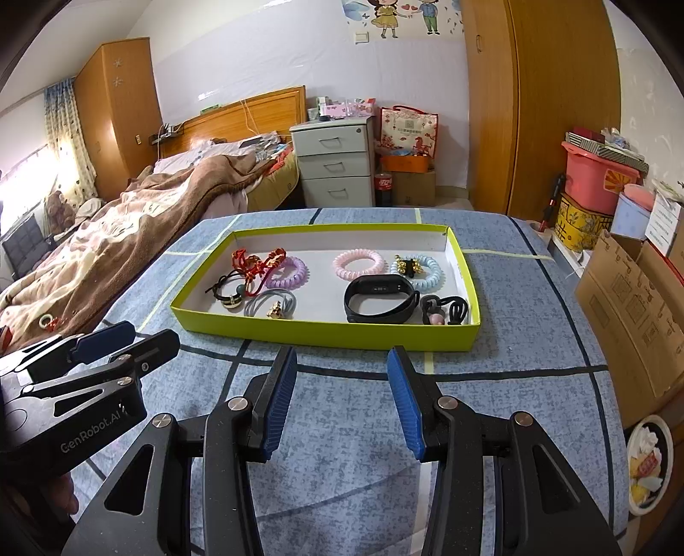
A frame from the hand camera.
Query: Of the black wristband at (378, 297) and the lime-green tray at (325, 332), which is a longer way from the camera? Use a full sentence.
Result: Between the black wristband at (378, 297) and the lime-green tray at (325, 332), the one lying at greater depth is the black wristband.
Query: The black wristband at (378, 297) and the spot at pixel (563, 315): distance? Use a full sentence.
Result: A string stretched from the black wristband at (378, 297) to the spot at pixel (563, 315) would measure 19.4 cm.
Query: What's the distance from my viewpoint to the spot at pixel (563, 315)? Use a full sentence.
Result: The spot at pixel (563, 315) appears at a camera distance of 19.1 cm.
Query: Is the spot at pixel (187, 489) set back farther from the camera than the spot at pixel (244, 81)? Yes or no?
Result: no
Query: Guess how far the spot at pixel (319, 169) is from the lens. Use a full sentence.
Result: From the look of it, the spot at pixel (319, 169) is 128.4 cm from the camera.
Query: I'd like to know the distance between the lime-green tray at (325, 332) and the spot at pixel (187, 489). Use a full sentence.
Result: The 3D distance between the lime-green tray at (325, 332) and the spot at pixel (187, 489) comes to 15.0 cm.
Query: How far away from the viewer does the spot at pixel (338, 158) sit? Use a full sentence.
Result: The range from the camera to the spot at pixel (338, 158) is 122.8 cm.
